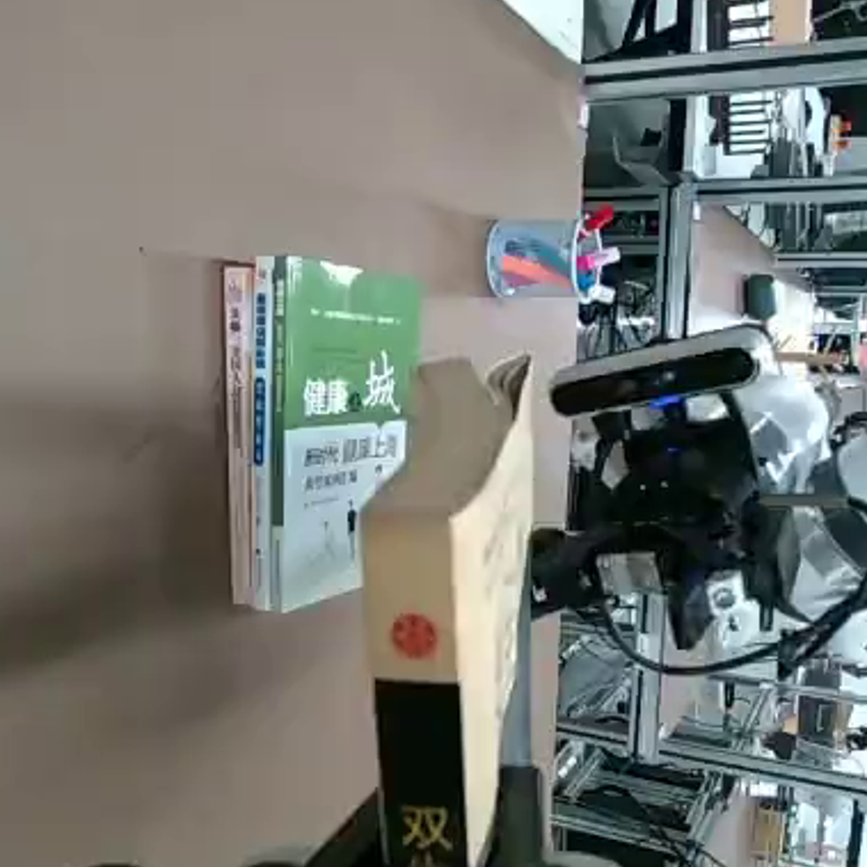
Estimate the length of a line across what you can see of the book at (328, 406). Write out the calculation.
Physical size ≈ 23.7 cm
Endpoints: (313, 602), (339, 267)
Size in the image = √((339 − 313)² + (602 − 267)²) = 336 px
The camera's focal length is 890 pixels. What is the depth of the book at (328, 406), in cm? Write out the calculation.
Distance from the camera = focal length × physical size / size in the image = 890 × 23.7 / 336 = 62.8 cm
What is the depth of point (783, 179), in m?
1.69
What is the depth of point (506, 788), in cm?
13.5
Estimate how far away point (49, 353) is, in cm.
46.3
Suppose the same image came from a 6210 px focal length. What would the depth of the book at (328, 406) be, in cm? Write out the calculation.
Distance from the camera = focal length × physical size / size in the image = 6210 × 23.7 / 336 = 438.0 cm
